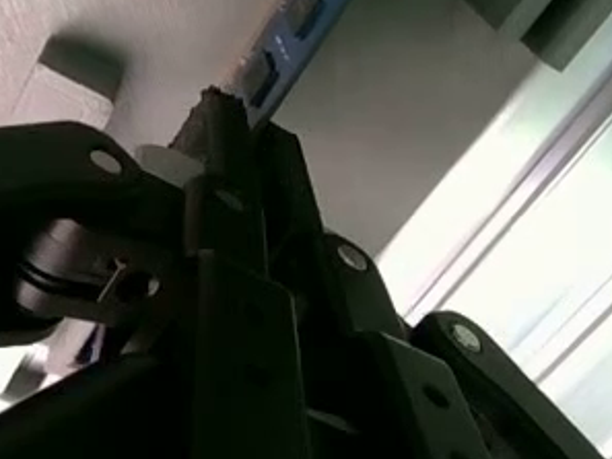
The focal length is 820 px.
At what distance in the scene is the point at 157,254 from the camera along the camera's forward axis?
113 millimetres

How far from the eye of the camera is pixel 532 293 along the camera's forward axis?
21.7 centimetres

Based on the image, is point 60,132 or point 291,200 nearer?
point 60,132

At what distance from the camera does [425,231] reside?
0.20 metres

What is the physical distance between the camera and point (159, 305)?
0.331ft

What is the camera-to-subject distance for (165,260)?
11.4cm

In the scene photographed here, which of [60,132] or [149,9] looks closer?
[60,132]

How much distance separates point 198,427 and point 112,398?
12mm

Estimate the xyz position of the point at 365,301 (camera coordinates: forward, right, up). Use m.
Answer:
(0.119, 0.008, -0.010)

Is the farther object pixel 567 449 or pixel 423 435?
pixel 567 449

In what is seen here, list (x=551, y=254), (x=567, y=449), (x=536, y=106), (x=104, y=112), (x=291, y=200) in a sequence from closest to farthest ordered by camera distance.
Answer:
(x=567, y=449), (x=291, y=200), (x=104, y=112), (x=536, y=106), (x=551, y=254)

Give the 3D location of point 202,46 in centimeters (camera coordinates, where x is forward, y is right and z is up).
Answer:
(16.6, -2.1, 3.8)

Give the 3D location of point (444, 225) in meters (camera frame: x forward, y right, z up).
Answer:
(0.203, 0.032, 0.001)

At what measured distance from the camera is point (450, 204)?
0.20 m

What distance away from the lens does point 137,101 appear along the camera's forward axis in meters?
0.17

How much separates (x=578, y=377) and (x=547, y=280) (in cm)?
3.5

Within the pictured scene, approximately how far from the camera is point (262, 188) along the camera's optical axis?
0.14 metres

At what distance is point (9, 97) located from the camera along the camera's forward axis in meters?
0.17

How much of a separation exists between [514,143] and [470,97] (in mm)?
19

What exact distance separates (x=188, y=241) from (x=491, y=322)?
13.0 centimetres

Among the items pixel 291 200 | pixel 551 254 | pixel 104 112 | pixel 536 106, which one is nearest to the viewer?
pixel 291 200

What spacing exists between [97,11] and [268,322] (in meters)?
0.09
